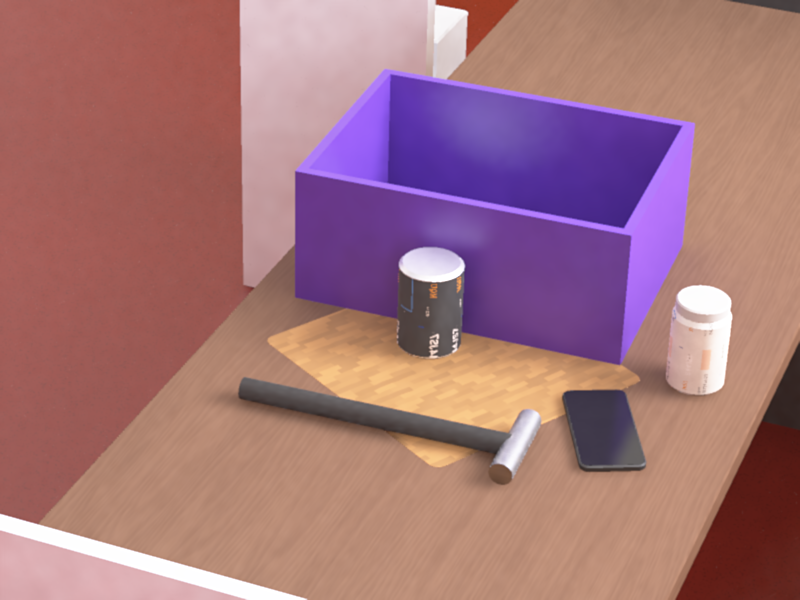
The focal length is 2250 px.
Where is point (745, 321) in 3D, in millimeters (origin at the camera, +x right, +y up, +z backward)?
(408, -25, -2654)

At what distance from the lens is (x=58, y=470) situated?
364.0cm

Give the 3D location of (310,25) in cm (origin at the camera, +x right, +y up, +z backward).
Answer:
(-15.3, 46.8, -383.1)

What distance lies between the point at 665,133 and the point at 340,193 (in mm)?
424

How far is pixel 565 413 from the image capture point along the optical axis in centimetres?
247.3

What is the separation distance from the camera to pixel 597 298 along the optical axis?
253.1 centimetres

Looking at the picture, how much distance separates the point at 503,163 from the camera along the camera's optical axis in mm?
2824

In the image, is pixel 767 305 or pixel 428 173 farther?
pixel 428 173

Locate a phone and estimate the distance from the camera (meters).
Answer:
(603, 431), 2.433 meters

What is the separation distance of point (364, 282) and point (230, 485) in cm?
38.1

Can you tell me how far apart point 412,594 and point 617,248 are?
508mm

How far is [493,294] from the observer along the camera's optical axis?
2.576 m

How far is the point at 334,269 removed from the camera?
8.647 ft

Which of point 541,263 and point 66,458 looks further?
point 66,458

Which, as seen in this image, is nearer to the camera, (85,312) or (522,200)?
(522,200)

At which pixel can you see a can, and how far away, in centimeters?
(430, 303), 252.1 centimeters

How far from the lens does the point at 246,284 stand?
13.616 feet

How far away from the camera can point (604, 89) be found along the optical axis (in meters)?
3.190

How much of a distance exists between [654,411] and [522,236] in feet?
0.806
